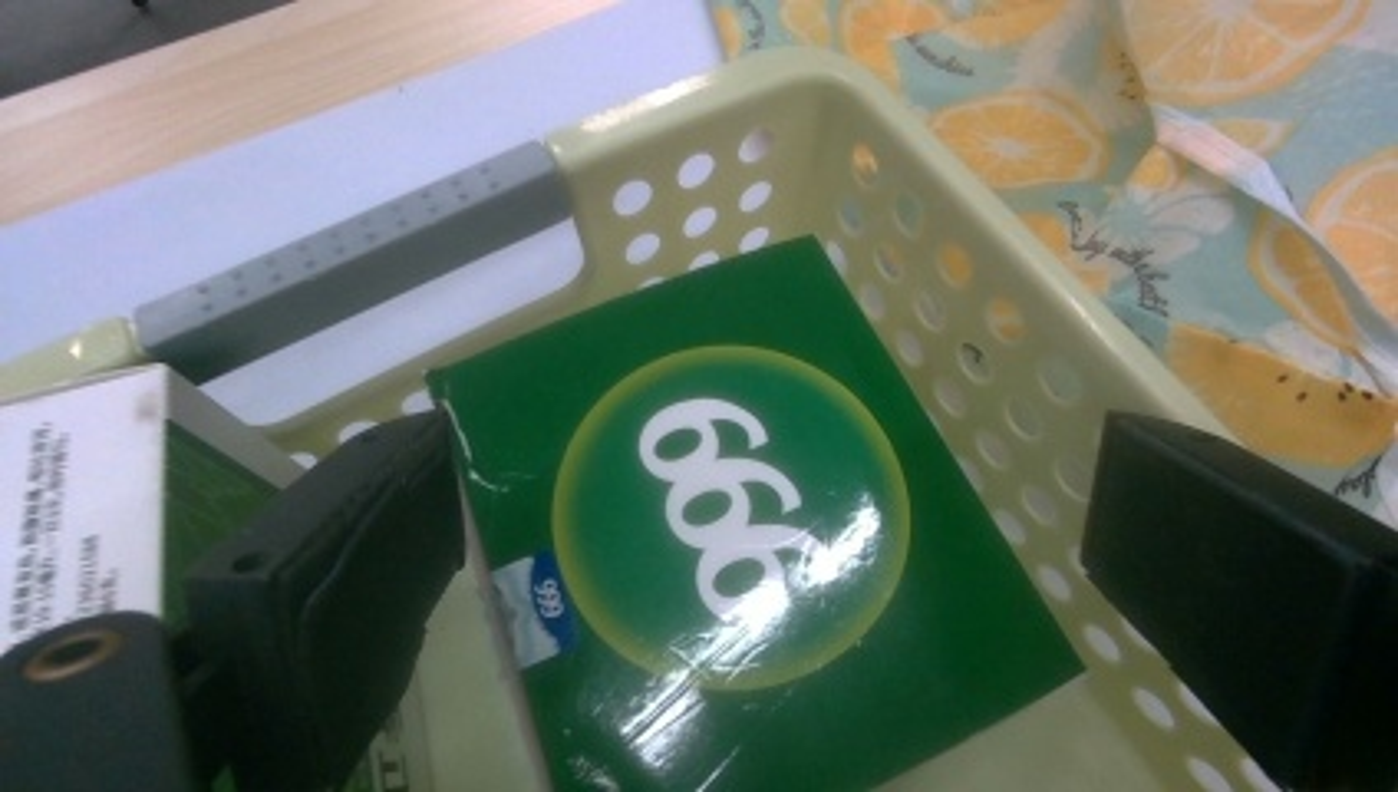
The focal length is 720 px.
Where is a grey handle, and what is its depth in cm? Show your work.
Position in the image: (364, 268)
Opposite edges: (150, 353), (563, 178)
Apparent span = √((563 − 150)² + (353 − 178)²) = 449 px
Actual span ≈ 7.8 cm
Depth = focal length × actual span / apparent span = 720 × 7.8 / 449 = 12.5 cm
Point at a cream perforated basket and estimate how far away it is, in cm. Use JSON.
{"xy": [825, 100], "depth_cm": 15.1}
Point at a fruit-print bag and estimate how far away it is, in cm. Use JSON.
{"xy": [1254, 216], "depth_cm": 15.3}
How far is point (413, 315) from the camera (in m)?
0.22
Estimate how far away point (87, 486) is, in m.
0.10
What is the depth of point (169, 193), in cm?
23.9
